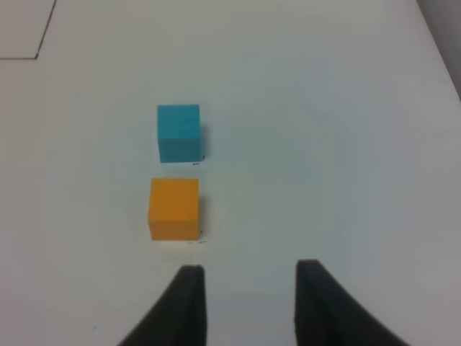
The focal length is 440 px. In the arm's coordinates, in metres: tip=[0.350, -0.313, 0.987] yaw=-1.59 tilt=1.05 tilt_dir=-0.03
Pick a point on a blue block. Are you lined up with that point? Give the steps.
Blue block: at (178, 132)
Going straight down, the gripper lands: below the image
Gap right in the image ≈ -0.040 m
Gap up in the image ≈ 0.230 m
Image right, in the arm's axes = (cos(yaw), sin(yaw)) = (cos(-1.59), sin(-1.59)) = (-0.019, -1.000)
Image up, in the arm's axes = (-sin(yaw), cos(yaw)) = (1.000, -0.019)
Move = gap right × image right + gap up × image up = -0.040 × (-0.019, -1.000) + 0.230 × (1.000, -0.019) = (0.231, 0.036) m
Goal = tip + move = (0.350, -0.313) + (0.231, 0.036) = (0.581, -0.277) m
Distance to move = √(0.231² + 0.036²) = 0.234 m
Lined up (within 0.02 m)? 0.234 ≥ 0.02, so no
